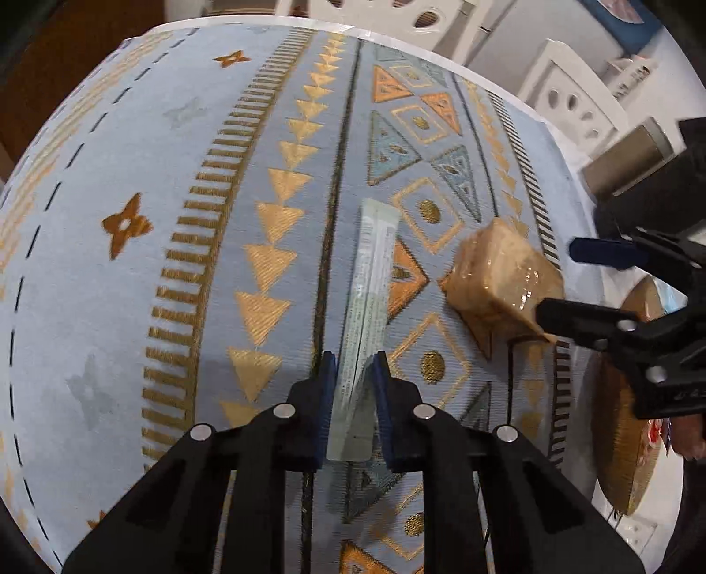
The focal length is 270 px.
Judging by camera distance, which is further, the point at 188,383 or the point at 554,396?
the point at 554,396

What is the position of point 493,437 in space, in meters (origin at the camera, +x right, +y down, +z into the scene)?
(0.041, 0.043, 0.064)

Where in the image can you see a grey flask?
[631,159]

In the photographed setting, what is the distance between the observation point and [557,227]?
222 millimetres

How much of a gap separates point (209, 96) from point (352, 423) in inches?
9.93

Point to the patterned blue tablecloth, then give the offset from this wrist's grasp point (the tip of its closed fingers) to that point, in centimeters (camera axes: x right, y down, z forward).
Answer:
(132, 309), offset (-11.5, -2.6, -2.3)

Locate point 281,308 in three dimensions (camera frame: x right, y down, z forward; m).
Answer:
(-0.035, 0.008, 0.131)

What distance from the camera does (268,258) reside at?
13.5 cm

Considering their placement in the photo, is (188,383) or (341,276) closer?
(188,383)

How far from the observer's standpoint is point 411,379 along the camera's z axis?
5.44 inches

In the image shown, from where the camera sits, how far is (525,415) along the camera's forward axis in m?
0.15

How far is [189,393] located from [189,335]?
2.8cm

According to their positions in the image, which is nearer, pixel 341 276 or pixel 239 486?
pixel 239 486

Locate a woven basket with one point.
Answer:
[626, 441]

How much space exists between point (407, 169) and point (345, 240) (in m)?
0.08

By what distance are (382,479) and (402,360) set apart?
67 mm

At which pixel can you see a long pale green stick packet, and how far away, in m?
(373,282), 0.145 m

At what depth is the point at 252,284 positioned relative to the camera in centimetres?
12.9

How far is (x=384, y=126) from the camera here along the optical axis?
0.613ft

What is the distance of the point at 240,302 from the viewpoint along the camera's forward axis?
4.94 inches

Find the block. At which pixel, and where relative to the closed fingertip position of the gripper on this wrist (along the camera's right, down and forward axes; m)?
(498, 277), offset (0.077, -0.042, -0.003)

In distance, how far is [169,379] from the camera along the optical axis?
105mm
